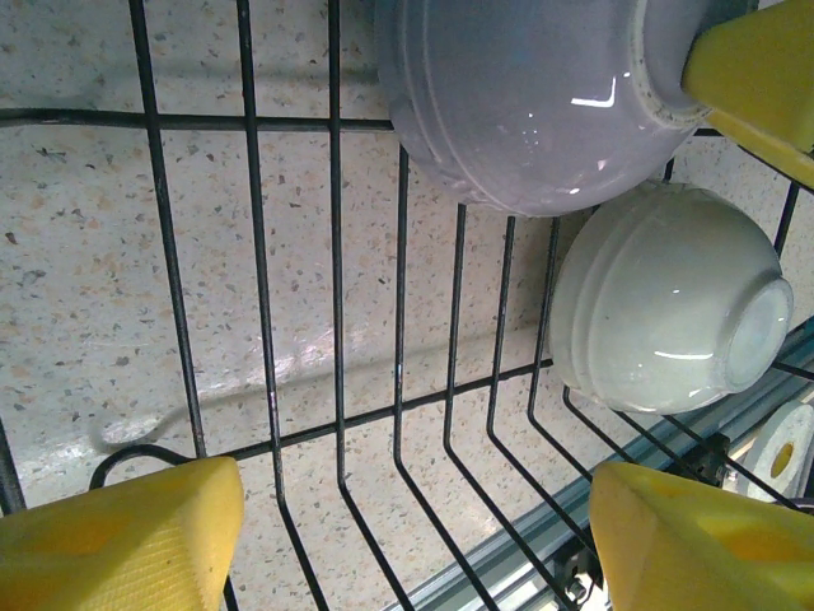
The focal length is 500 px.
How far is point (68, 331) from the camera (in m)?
0.152
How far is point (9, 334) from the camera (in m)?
0.145
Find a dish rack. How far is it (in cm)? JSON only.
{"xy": [547, 546], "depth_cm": 33.5}
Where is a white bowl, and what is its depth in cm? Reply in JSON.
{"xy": [670, 306], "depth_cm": 19.7}
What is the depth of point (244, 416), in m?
0.192
